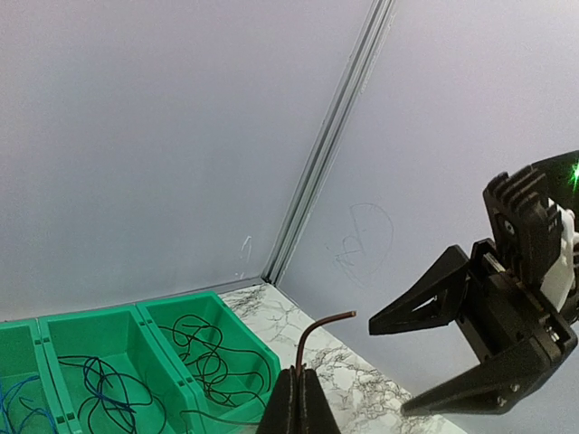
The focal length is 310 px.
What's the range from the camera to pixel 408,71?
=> 50 cm
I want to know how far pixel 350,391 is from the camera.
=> 42 cm
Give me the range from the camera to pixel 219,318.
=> 39 cm
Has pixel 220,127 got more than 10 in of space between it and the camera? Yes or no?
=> yes
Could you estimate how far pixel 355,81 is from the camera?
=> 56 cm
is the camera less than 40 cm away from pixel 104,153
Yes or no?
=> yes
